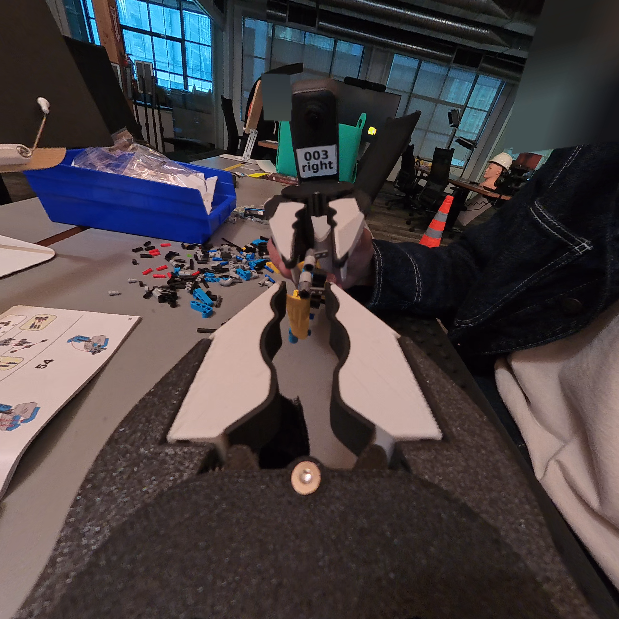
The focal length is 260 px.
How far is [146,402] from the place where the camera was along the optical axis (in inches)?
2.78

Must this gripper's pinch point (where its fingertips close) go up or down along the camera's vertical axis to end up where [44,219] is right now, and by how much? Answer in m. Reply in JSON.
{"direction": "up", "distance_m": 0.147}

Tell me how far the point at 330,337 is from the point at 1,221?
0.63m

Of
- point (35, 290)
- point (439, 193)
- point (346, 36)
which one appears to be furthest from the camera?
point (346, 36)

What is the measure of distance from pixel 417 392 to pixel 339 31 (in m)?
6.90

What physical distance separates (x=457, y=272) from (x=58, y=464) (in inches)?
18.04

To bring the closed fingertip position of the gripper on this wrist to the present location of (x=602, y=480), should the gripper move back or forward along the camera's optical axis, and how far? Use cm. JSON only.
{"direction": "forward", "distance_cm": 7.0}

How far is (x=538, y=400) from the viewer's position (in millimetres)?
311

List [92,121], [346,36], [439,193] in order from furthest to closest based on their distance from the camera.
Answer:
[346,36]
[439,193]
[92,121]

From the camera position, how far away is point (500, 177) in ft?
9.65

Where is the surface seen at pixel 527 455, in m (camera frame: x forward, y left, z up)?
(0.287, -0.241, -0.161)

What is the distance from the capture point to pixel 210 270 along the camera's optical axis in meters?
0.41

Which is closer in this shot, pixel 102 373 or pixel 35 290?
pixel 102 373

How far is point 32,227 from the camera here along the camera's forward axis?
434 millimetres

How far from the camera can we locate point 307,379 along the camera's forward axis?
272 millimetres

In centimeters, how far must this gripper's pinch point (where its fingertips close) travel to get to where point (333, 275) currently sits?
12.9

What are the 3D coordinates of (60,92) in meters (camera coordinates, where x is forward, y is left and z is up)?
(0.342, 0.328, 0.286)

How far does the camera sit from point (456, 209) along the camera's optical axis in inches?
140.72

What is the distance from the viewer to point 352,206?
0.21 metres

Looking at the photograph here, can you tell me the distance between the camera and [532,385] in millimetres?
322

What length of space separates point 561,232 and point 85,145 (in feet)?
1.96

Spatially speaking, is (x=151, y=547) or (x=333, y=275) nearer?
(x=151, y=547)

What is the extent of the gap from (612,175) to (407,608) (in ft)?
1.15

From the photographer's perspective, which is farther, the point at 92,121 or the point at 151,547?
the point at 92,121

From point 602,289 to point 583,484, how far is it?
178 millimetres

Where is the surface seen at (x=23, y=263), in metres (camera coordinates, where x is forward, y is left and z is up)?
(0.343, 0.379, 0.061)

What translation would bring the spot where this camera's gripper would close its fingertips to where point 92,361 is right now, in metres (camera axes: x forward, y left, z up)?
(0.088, 0.201, -0.063)
